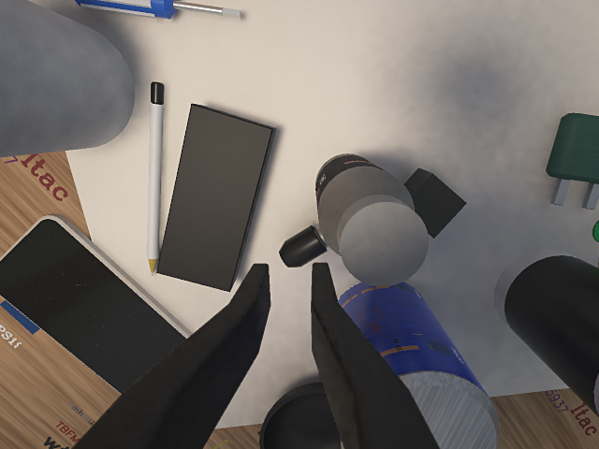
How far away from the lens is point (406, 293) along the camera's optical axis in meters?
0.23

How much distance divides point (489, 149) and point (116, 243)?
10.13 inches

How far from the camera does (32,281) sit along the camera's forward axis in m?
0.26

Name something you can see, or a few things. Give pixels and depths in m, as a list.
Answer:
- screwdriver [154, 7]: 0.205 m
- mug [25, 78]: 0.145 m
- bottle [371, 223]: 0.120 m
- pen [154, 172]: 0.236 m
- can [425, 364]: 0.161 m
- plug [303, 247]: 0.234 m

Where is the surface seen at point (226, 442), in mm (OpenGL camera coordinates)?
(-59, -177, -301)

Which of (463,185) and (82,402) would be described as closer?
(463,185)

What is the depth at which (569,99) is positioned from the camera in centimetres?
22.4

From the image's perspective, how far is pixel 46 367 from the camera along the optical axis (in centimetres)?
28.5

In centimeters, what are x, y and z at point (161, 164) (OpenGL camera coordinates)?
(-8.7, 3.8, -23.9)

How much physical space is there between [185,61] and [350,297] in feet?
0.59

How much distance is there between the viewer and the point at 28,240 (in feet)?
0.82

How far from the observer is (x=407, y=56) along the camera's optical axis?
22.1 cm

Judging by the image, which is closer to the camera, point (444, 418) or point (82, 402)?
point (444, 418)

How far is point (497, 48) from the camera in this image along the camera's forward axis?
8.57 inches

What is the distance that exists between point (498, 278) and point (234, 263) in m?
0.19

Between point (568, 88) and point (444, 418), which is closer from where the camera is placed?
point (444, 418)

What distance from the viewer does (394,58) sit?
0.22 metres

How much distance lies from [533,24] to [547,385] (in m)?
0.26
